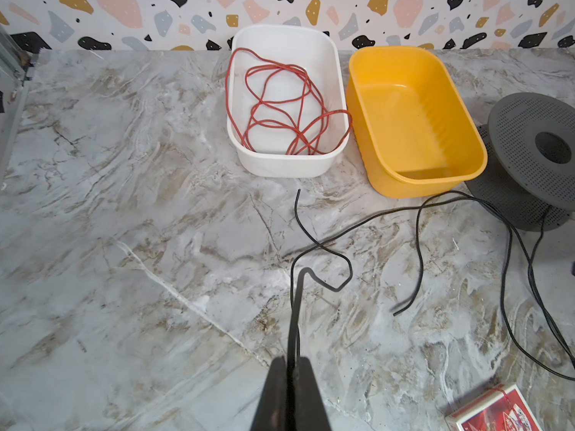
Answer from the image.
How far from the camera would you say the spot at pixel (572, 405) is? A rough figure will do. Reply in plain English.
Looking through the camera, the spot at pixel (572, 405) is about 29 centimetres away.

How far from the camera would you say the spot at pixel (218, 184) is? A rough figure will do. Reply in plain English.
Looking through the camera, the spot at pixel (218, 184) is about 38 centimetres away.

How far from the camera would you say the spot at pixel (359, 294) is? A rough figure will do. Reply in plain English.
Looking through the camera, the spot at pixel (359, 294) is about 33 centimetres away.

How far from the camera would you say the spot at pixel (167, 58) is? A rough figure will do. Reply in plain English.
Looking through the camera, the spot at pixel (167, 58) is about 47 centimetres away.

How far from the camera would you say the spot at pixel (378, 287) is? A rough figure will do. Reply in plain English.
Looking through the camera, the spot at pixel (378, 287) is about 34 centimetres away.

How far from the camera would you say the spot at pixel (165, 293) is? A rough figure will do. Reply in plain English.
Looking through the camera, the spot at pixel (165, 293) is about 32 centimetres away.

